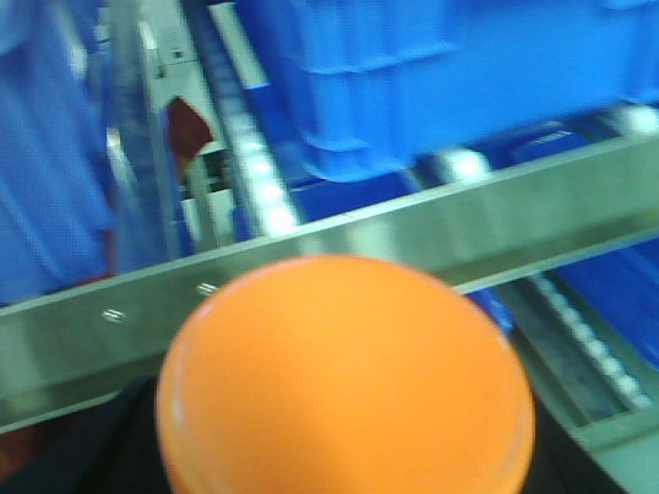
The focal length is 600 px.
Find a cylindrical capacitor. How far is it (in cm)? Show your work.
Location: (346, 401)
Edges: (156, 408), (534, 408)
Apparent size = 534 - 156 = 378 px
True size ~ 4.8 cm
Depth = focal length * true size / apparent size = 600 * 4.8 / 378 = 7.6 cm
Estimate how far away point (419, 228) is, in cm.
39.7
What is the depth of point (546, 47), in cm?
41.7
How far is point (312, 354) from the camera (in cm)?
8.0
